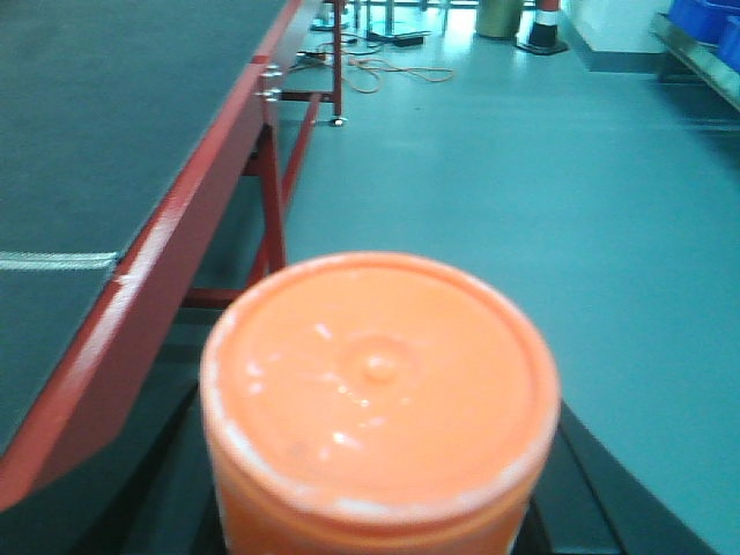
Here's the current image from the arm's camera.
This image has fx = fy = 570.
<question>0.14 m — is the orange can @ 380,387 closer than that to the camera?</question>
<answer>Yep</answer>
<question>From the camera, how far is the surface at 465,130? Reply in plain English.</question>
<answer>In this image, the depth of the surface at 465,130 is roughly 2.44 m.</answer>
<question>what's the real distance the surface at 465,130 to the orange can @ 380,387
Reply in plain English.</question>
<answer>As the crow flies, the surface at 465,130 to the orange can @ 380,387 is 2.47 m.</answer>
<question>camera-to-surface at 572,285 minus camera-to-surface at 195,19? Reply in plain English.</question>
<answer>Taking the surface at 195,19 as the reference, the surface at 572,285 is farther away by 0.46 m.</answer>
